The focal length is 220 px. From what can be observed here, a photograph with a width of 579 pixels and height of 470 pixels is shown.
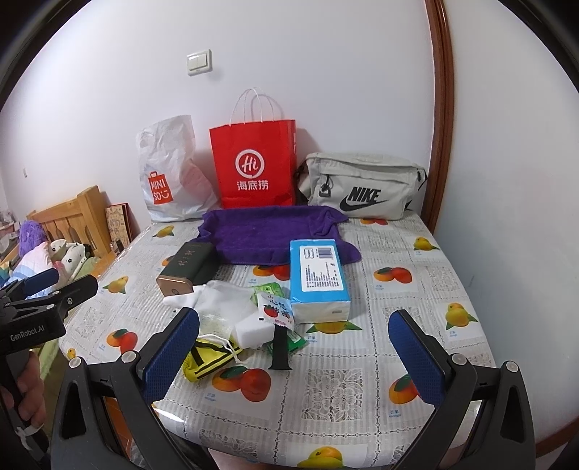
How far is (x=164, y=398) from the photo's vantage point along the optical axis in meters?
0.22

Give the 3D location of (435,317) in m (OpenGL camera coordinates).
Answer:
(0.253, -0.129, -0.329)

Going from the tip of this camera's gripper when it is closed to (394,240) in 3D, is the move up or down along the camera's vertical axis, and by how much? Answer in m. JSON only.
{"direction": "up", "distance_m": 0.052}

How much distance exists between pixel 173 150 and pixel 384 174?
0.60m

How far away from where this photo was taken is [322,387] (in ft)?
0.83

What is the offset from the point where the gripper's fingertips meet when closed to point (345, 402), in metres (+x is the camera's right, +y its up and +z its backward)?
(0.065, -0.165, -0.102)

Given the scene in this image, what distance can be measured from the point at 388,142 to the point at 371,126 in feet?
0.26

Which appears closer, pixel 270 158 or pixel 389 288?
pixel 389 288

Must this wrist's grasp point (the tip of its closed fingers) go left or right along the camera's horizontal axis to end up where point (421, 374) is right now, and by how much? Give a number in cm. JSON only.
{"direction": "right", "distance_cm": 5.0}

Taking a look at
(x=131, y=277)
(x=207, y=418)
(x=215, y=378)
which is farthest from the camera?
(x=131, y=277)

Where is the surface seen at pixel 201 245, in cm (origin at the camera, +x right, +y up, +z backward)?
(-19.0, 0.1, -42.9)

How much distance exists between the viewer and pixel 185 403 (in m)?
0.22

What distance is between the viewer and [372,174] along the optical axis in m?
0.58

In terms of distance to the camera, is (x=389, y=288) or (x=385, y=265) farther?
(x=385, y=265)

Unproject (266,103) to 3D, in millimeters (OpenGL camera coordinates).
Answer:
(-90, 450, -596)

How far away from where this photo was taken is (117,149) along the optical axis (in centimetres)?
66.8

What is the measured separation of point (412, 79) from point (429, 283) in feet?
2.11

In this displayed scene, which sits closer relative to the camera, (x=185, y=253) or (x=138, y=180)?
(x=185, y=253)

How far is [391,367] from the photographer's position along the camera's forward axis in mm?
265

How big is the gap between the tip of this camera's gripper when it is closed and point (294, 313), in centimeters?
21.0

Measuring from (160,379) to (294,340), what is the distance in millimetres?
272

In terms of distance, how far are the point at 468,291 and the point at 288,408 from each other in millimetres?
605

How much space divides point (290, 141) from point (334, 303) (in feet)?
1.48

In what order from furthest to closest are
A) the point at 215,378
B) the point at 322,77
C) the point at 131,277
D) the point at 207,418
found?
the point at 322,77
the point at 131,277
the point at 215,378
the point at 207,418

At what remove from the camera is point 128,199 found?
79.9 centimetres

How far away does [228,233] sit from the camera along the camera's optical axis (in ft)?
1.90

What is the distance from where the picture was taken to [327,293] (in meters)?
0.32
